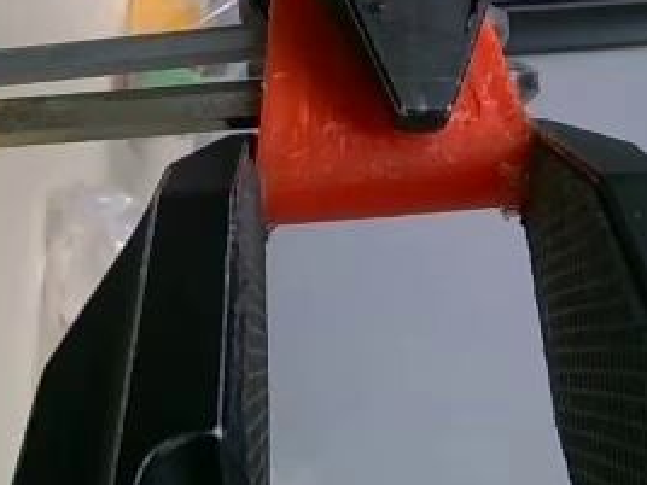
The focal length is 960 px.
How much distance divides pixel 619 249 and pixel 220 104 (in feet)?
0.164

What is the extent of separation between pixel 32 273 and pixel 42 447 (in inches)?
14.69

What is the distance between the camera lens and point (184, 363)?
0.066m

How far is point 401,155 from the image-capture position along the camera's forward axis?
93mm

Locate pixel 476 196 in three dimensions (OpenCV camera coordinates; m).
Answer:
(0.015, -0.005, 0.095)

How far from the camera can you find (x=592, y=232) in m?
0.078

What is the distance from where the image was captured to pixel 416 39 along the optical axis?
9.4 centimetres

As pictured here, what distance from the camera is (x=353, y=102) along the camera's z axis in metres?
0.096

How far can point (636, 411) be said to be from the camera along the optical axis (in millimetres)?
70

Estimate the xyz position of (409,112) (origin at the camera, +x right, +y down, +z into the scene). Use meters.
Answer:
(0.008, -0.013, 0.092)

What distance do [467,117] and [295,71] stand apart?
0.059ft

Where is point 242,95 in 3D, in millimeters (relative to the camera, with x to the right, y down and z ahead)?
(-9, -17, 106)

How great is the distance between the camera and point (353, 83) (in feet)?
0.317

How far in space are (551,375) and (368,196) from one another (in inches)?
0.92

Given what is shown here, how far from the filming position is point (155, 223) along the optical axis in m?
0.079

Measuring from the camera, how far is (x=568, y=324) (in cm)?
8.6

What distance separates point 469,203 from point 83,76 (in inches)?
2.00

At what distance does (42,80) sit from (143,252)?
4.8cm
